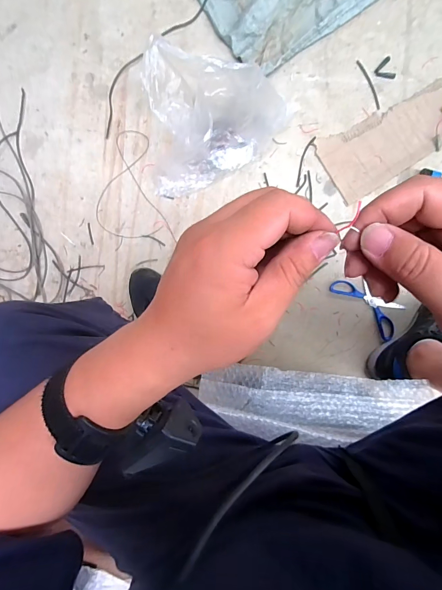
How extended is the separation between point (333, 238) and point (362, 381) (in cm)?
45.3

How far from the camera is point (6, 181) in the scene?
2.569 ft

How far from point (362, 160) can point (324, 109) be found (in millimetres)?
140

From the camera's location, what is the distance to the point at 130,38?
2.458 feet

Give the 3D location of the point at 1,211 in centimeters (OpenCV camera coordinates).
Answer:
(-53.2, -20.1, 78.5)

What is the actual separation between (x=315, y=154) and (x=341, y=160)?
59mm

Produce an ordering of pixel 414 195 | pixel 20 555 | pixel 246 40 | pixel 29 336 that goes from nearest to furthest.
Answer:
1. pixel 414 195
2. pixel 20 555
3. pixel 29 336
4. pixel 246 40

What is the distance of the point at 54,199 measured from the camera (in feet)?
2.54

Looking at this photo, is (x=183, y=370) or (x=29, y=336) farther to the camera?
(x=29, y=336)

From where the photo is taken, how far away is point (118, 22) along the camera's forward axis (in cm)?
74.8

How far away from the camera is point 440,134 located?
680mm

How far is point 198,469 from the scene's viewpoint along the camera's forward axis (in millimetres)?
366

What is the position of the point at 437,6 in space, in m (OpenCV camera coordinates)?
(0.465, -0.621, 0.698)

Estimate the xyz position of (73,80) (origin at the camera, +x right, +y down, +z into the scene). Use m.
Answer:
(-0.344, -0.499, 0.757)

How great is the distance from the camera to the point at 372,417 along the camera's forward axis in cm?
49.9

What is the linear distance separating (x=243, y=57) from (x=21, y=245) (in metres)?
0.67

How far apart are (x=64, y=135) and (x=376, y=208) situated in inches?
32.18

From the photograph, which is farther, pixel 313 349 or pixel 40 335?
pixel 313 349

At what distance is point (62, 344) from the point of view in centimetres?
29.0

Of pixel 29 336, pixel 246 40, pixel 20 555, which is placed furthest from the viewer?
pixel 246 40

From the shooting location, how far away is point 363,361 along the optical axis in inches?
28.58

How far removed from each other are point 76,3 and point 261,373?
92.8 cm
